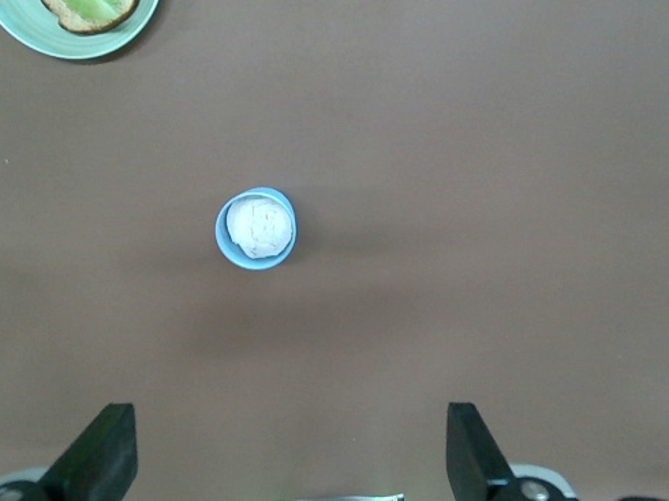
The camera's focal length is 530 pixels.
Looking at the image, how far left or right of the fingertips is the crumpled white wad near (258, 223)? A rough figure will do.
left 62 mm

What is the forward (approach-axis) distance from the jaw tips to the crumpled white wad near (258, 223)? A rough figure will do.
approximately 403 mm

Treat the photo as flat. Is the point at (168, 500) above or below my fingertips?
below

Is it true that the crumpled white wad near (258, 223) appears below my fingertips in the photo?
no

